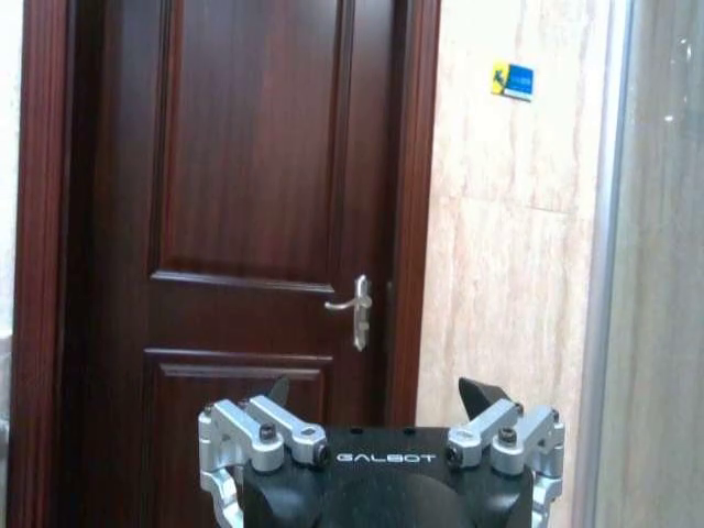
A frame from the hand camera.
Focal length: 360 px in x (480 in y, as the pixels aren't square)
**Give me the range from the camera to pixel (369, 259). Use metres. No need to be exact.**
approximately 0.94 m

**Is pixel (483, 448) or is pixel (655, 375) the farther one from the camera?**
pixel (655, 375)

**Pixel (655, 375) and pixel (303, 332): distance? Use metres. No need to be exact.**
approximately 1.00 m

**Pixel (351, 479) — depth? Use metres. No need to be exact.**
approximately 0.13 m

